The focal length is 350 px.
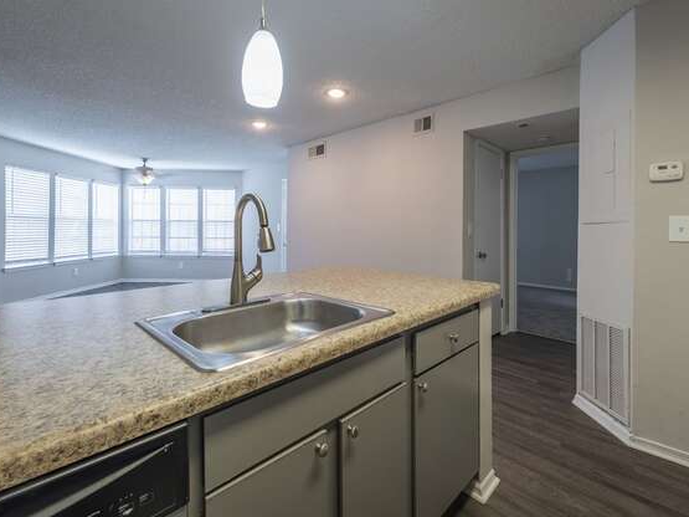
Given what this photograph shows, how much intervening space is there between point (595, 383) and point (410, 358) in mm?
1874

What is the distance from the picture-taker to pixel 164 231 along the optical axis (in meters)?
8.23

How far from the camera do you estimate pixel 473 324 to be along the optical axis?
1553 millimetres

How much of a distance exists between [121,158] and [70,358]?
290 inches

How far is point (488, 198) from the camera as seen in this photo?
12.7ft

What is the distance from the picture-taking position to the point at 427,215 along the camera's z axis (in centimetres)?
375

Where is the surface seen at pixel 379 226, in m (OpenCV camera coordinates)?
(0.42, -0.38, 4.24)

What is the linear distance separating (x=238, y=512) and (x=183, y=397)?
0.31m

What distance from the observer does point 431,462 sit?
130cm

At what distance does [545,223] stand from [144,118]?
739 cm

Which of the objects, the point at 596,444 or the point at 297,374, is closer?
the point at 297,374

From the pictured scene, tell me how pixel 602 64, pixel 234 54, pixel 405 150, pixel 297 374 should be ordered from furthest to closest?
1. pixel 405 150
2. pixel 234 54
3. pixel 602 64
4. pixel 297 374

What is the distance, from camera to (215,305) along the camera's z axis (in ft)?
4.33

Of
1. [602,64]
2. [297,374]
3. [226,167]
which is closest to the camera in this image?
[297,374]

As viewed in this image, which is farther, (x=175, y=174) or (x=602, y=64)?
(x=175, y=174)

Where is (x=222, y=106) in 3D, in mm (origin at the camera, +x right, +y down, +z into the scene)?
(-1311, -1645, 3834)

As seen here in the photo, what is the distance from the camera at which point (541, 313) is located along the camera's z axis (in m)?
5.11

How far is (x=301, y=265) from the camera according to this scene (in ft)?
17.8

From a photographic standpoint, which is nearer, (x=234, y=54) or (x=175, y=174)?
(x=234, y=54)

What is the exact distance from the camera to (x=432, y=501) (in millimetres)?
1315

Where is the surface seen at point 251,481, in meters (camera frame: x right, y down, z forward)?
(-0.19, 0.46, 0.74)

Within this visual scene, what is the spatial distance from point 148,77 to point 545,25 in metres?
3.16

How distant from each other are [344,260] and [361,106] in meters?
1.93
